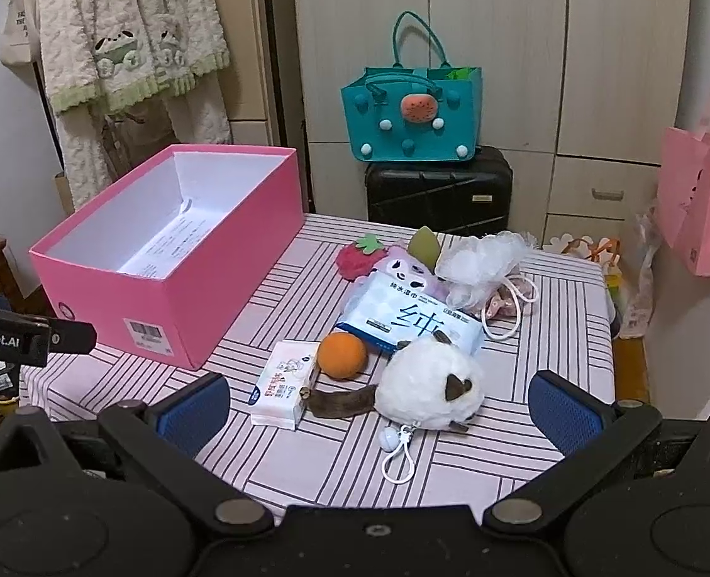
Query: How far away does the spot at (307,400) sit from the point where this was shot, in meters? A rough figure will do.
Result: 0.37 m
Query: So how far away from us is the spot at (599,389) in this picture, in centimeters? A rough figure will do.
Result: 38 cm
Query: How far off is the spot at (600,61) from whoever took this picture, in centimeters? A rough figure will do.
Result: 97 cm
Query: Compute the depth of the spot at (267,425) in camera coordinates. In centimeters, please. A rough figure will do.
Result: 37 cm
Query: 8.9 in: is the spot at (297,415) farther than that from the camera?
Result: yes
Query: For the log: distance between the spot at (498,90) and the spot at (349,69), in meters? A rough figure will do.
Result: 0.39 m
